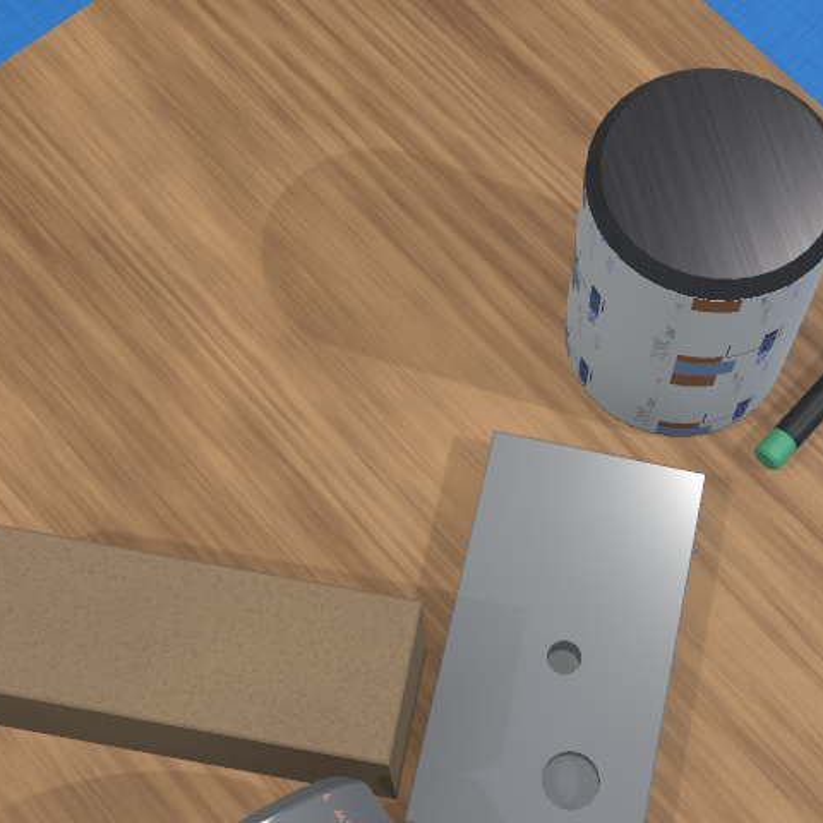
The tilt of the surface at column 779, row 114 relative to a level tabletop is 0°.
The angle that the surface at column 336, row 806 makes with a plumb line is 41°.
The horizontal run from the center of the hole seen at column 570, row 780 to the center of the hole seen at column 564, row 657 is 3.7 centimetres.
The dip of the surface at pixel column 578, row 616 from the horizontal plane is 0°.
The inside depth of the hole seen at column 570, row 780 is 0.6 centimetres.
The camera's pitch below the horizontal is 68°.
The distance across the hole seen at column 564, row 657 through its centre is 1.1 centimetres.
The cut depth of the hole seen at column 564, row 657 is 1.2 centimetres.
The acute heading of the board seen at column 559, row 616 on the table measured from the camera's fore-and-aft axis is 18°.
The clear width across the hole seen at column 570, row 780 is 1.7 centimetres.
